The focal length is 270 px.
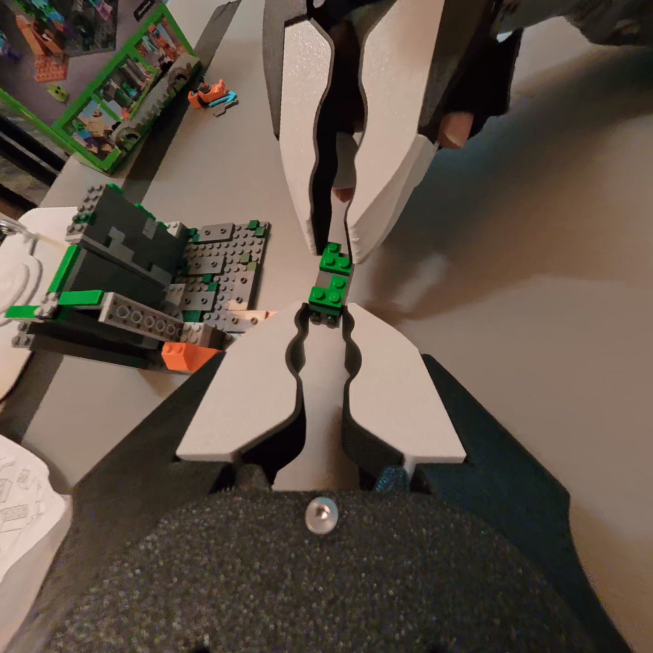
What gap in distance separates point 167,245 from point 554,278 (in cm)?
27.2

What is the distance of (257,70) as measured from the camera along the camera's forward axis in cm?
31.3

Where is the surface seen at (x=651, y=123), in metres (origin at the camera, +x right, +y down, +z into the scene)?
(0.193, -0.120, 0.162)

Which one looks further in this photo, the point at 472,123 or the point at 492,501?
the point at 472,123

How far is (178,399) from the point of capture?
0.248ft

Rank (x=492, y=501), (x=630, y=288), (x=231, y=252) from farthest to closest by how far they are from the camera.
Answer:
(x=231, y=252) > (x=630, y=288) > (x=492, y=501)

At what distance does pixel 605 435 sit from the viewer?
12.3 cm

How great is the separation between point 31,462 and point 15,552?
0.062 metres

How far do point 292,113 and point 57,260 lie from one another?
33.4 centimetres

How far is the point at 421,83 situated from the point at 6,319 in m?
0.417

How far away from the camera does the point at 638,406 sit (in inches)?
4.86

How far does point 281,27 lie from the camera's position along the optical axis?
0.116 m

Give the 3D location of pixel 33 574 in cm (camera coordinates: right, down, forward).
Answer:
(-18.4, 15.6, 17.2)

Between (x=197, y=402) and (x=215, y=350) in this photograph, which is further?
(x=215, y=350)

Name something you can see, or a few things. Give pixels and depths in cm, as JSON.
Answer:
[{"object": "small orange-and-blue lego fragment", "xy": [210, 97], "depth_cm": 31.1}, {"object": "main lego build", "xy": [141, 282], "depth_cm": 20.8}, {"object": "beige tabletop", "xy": [512, 318], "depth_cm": 15.1}, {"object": "green-edged printed box", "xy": [106, 88], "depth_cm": 29.8}]

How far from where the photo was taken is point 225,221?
0.808 ft

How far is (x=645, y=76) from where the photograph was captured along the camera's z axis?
173 millimetres

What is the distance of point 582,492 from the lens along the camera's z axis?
12.0 cm
